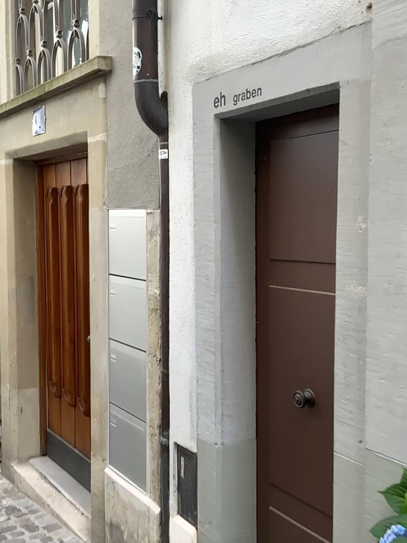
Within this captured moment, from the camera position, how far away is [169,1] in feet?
8.23

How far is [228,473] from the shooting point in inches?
98.2

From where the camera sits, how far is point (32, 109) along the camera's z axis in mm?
3978

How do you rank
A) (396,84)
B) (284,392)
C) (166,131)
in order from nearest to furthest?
1. (396,84)
2. (284,392)
3. (166,131)

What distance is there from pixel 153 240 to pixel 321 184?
885mm

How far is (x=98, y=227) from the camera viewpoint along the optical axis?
10.7 feet

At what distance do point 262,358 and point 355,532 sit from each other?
806 millimetres

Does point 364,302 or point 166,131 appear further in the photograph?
point 166,131

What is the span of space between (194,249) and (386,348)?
960 millimetres

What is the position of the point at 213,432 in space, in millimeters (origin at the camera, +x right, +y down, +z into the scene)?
(35, 596, 2464)

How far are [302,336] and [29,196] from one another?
2772 mm

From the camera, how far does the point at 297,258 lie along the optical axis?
228 centimetres

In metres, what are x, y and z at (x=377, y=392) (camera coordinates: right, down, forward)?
(0.45, 0.31, 1.73)

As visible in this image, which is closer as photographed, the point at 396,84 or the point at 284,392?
the point at 396,84

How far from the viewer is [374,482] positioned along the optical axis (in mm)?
1764

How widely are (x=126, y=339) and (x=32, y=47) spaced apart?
84.3 inches

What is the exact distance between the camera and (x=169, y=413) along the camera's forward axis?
2763mm

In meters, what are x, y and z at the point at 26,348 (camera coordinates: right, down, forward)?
(-1.24, 0.54, 4.63)

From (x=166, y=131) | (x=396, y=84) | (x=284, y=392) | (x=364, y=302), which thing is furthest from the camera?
(x=166, y=131)

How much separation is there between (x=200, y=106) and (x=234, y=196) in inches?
13.7

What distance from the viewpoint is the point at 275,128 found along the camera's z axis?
2392mm

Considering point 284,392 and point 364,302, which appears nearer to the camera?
point 364,302

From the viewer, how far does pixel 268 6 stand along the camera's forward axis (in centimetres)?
206
